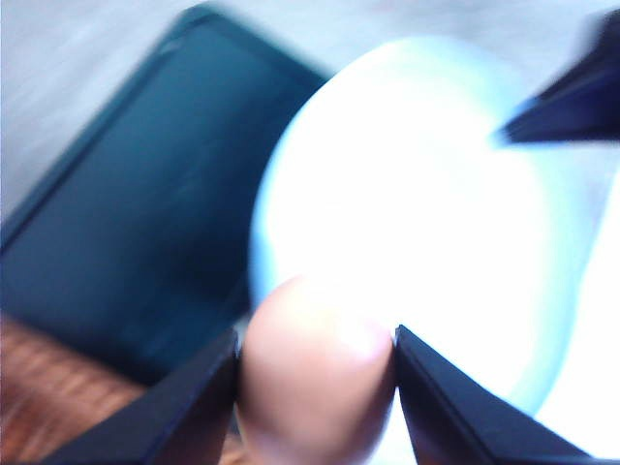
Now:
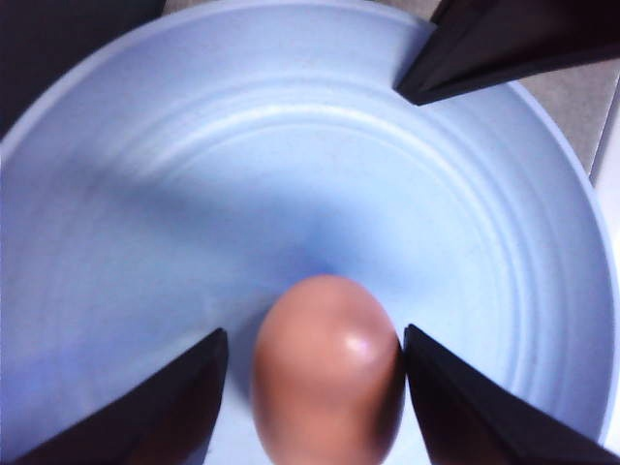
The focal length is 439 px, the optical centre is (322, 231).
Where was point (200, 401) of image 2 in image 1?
on the gripper
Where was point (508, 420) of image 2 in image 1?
on the gripper
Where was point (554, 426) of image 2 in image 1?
on the gripper
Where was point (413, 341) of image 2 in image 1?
on the gripper
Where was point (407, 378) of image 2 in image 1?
on the gripper
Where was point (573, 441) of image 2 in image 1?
on the gripper
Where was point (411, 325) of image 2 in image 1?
on the gripper
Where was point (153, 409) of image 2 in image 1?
on the gripper
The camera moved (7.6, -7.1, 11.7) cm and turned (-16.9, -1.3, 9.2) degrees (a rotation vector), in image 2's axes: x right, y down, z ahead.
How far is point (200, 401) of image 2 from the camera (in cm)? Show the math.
Match in image 1: it moves with the camera, so can't triangulate
Depth: about 9.9 cm
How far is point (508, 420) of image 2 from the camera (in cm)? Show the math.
Match in image 1: it moves with the camera, so can't triangulate
Depth: about 7.7 cm
